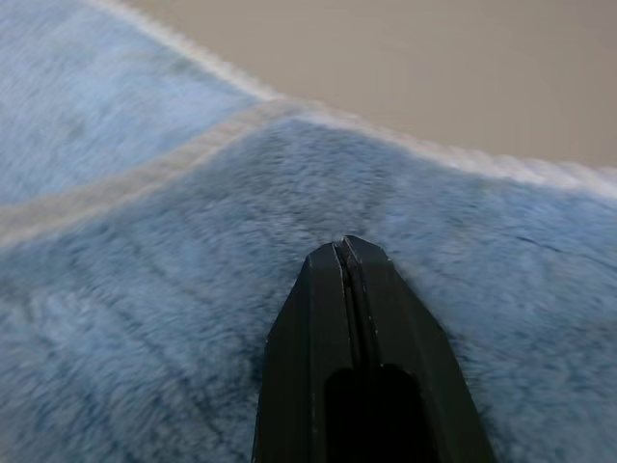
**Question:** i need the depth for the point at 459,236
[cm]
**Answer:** Looks like 9.4 cm.

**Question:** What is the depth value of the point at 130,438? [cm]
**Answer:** Roughly 7.0 cm from the viewpoint.

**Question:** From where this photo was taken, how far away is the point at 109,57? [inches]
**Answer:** 5.1 in or so.

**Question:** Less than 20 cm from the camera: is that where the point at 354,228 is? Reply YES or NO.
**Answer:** YES

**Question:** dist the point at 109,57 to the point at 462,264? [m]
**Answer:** I get 0.130 m.

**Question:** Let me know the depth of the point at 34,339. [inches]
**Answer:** The depth is 3.1 in.

